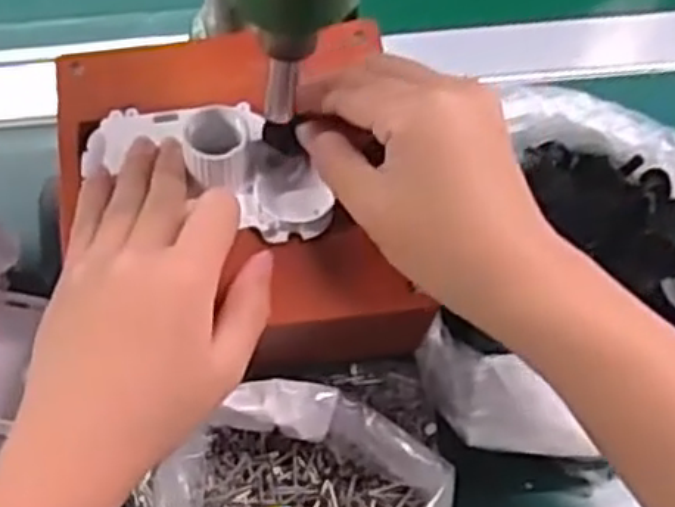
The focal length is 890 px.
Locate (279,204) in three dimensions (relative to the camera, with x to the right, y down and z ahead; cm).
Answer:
(-2.5, -2.0, 38.1)

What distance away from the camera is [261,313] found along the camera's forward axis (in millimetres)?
341

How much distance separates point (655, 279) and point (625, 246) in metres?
0.022

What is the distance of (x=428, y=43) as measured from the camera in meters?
0.819

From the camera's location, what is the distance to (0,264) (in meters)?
0.417

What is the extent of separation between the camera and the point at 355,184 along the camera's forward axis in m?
0.349

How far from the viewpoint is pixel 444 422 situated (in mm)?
400

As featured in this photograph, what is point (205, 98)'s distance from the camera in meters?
0.409

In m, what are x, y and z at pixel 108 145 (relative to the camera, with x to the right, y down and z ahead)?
(-0.099, -0.047, 0.383)

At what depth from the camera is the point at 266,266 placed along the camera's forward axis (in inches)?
13.90

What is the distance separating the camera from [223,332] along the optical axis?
0.331 m

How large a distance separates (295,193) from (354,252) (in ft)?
0.122

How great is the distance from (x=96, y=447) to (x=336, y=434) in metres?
0.121

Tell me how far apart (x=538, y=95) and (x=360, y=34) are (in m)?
0.101

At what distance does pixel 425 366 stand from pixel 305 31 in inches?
6.47

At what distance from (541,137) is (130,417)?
27.0cm

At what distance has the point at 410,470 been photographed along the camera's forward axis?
1.226ft

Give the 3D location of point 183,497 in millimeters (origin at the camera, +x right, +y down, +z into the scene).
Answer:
(-62, 100, 352)
